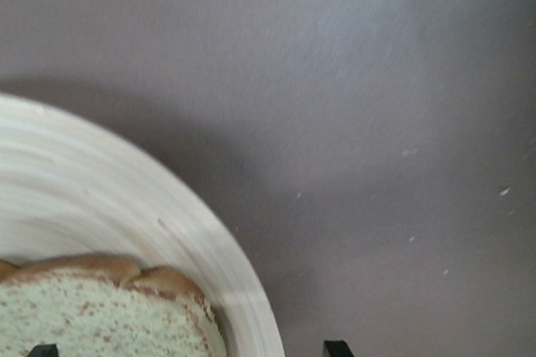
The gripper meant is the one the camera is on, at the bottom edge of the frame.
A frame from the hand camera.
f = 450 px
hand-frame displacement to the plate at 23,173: Left 78 millimeters / up 61 millimeters / forward 45 millimeters.
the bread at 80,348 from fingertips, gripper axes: Left 55 millimeters / down 21 millimeters / forward 44 millimeters.
